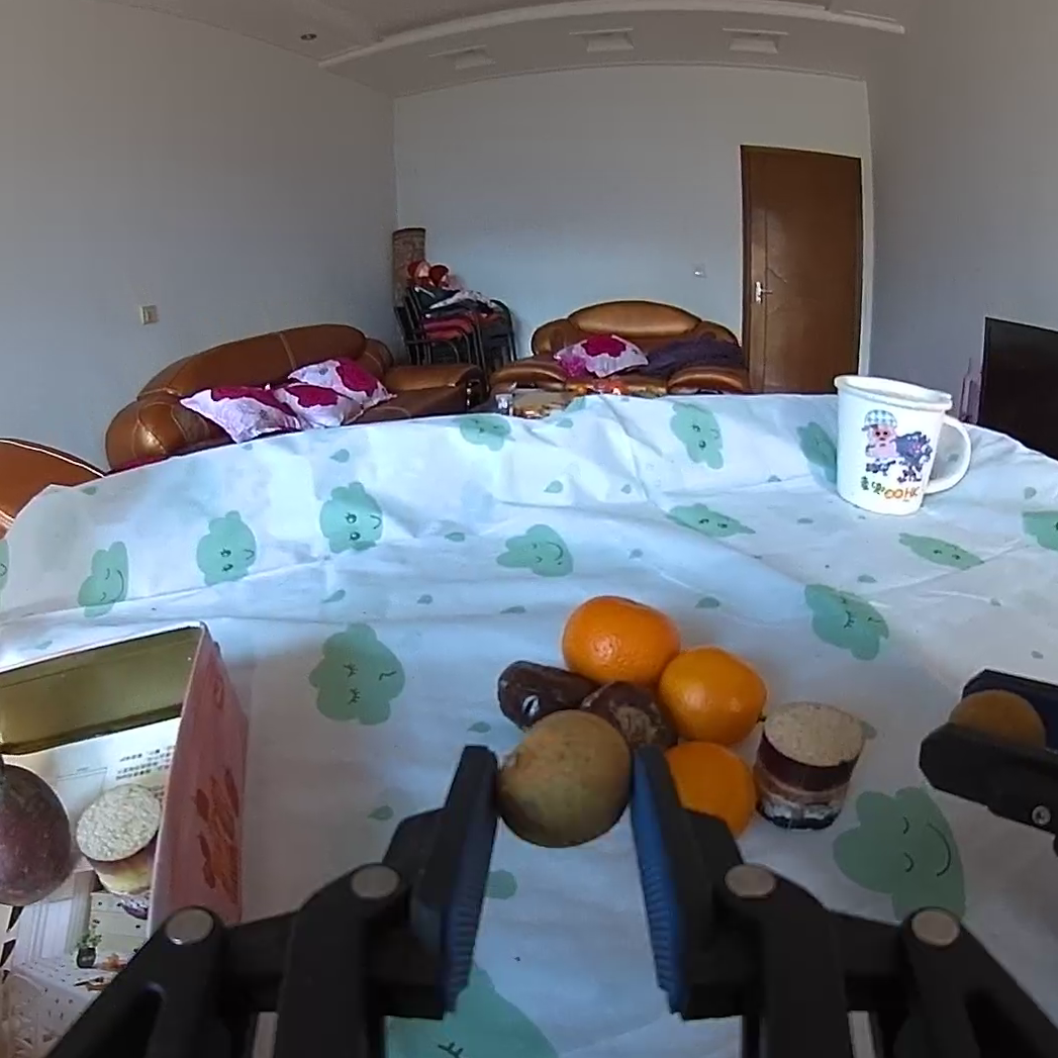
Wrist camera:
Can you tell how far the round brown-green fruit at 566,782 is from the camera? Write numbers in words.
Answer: eleven centimetres
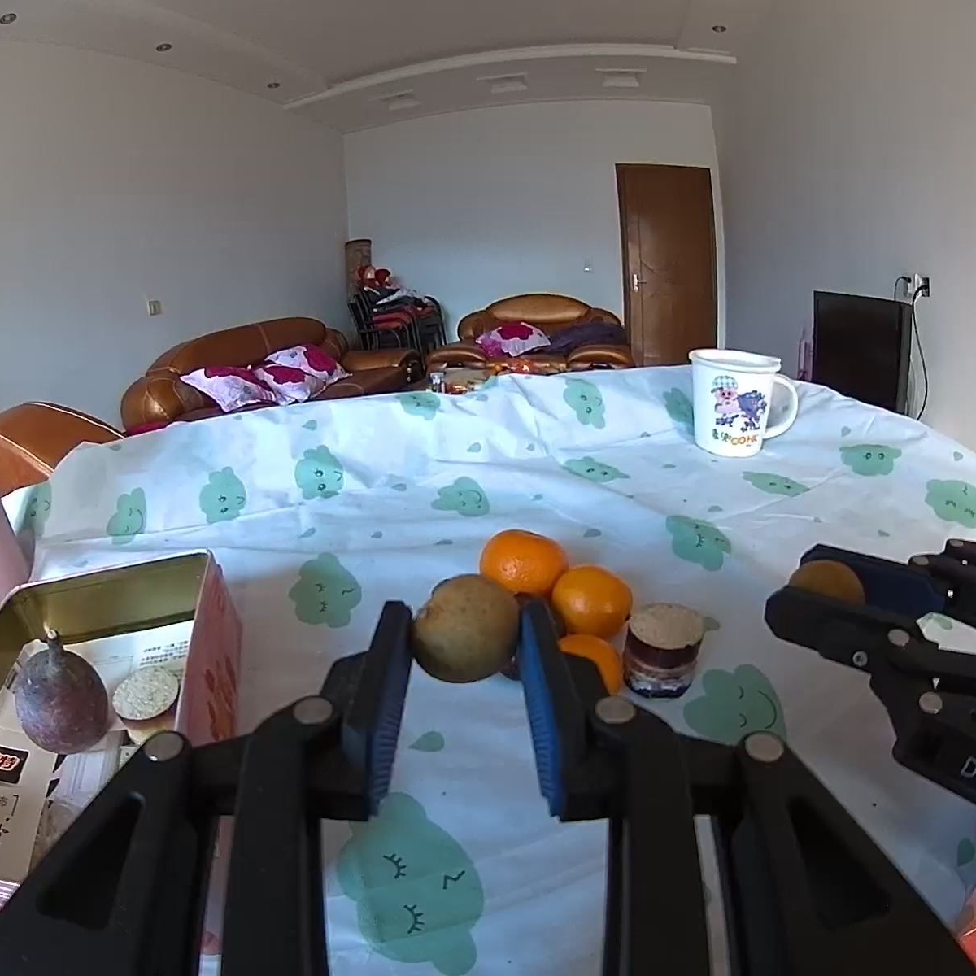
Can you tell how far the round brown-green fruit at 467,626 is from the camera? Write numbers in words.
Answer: eleven centimetres
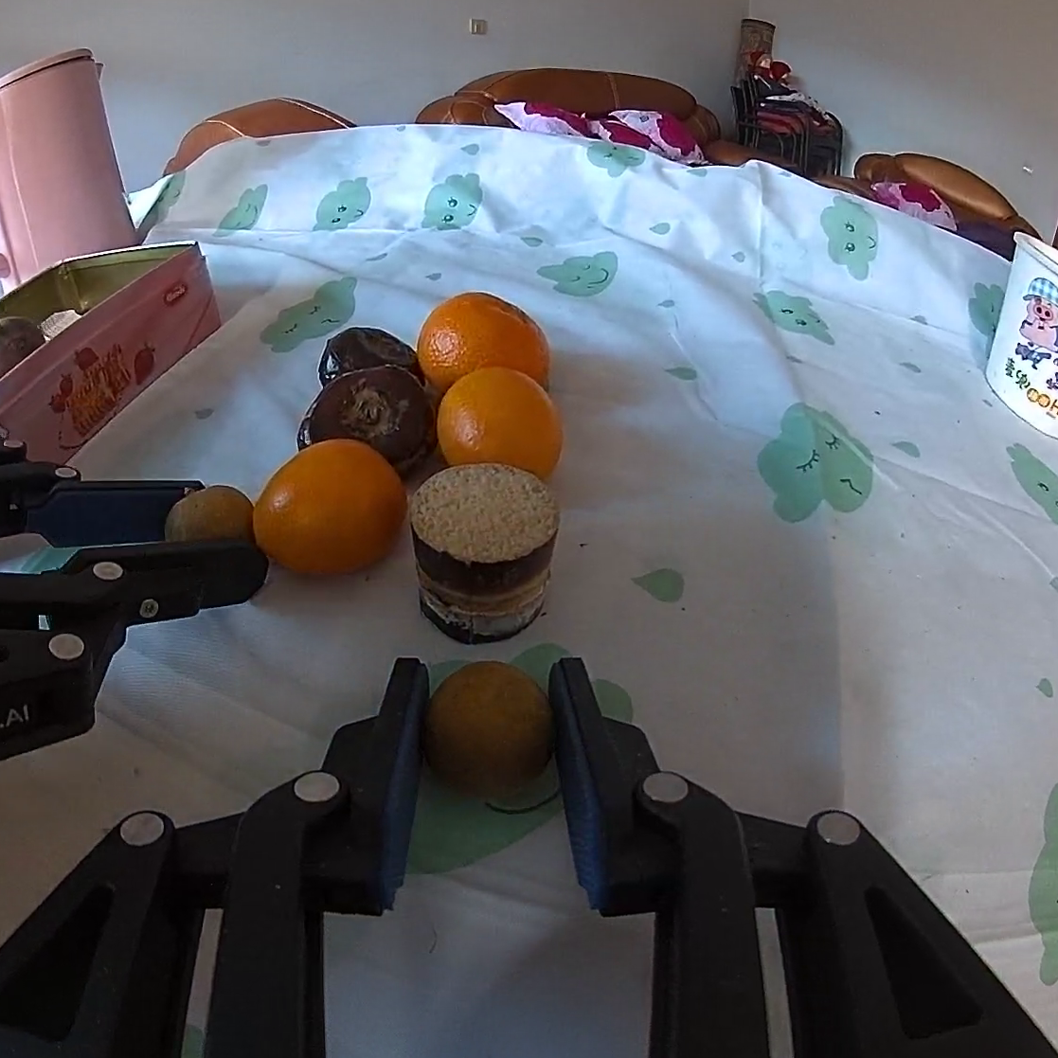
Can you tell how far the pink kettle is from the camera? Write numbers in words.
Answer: thirty centimetres
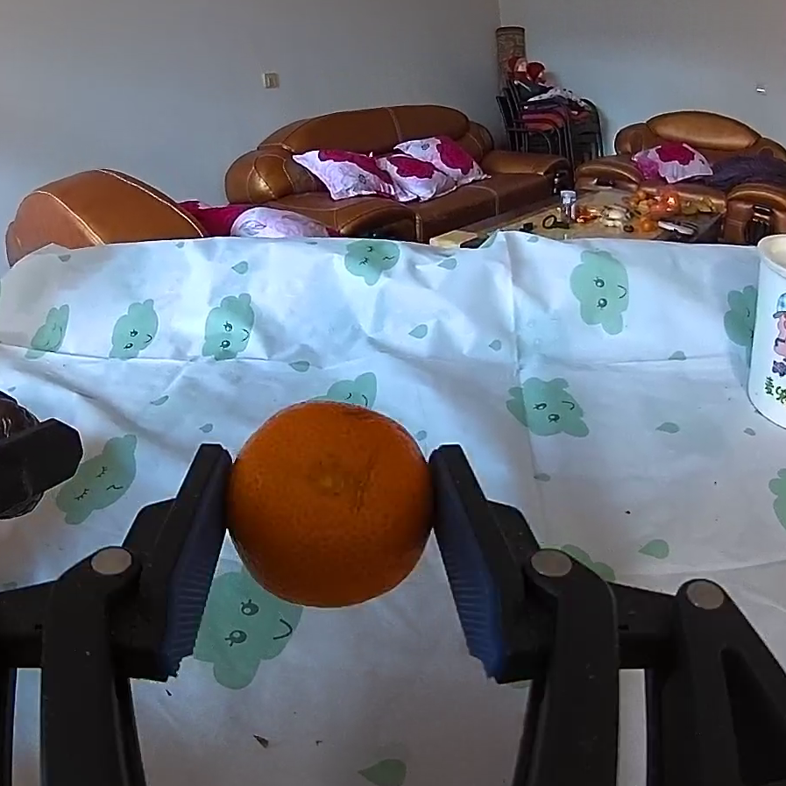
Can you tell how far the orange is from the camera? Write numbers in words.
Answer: ten centimetres
